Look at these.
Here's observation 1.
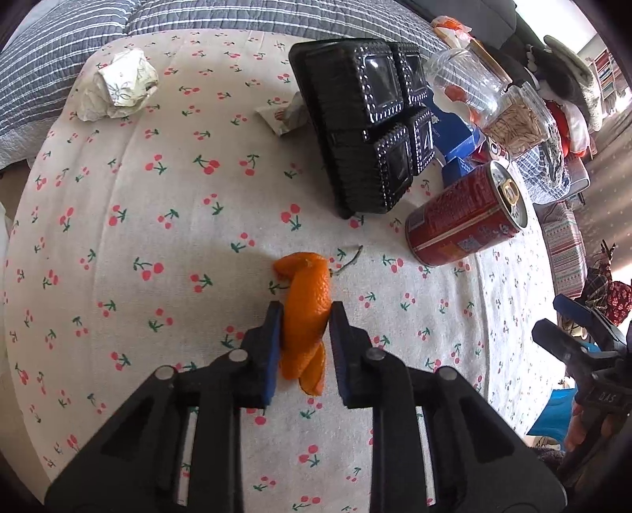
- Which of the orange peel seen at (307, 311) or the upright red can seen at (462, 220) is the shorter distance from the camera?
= orange peel
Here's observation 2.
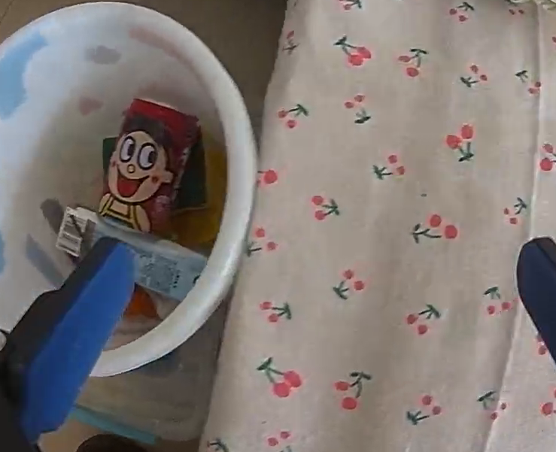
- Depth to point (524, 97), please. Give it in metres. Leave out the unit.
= 0.193
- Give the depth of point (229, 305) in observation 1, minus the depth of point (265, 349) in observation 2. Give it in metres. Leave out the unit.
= -0.064
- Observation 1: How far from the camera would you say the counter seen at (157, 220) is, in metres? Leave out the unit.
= 0.124
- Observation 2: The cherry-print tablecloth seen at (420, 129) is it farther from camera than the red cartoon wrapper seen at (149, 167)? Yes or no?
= No
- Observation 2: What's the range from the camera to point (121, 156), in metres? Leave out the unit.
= 0.287
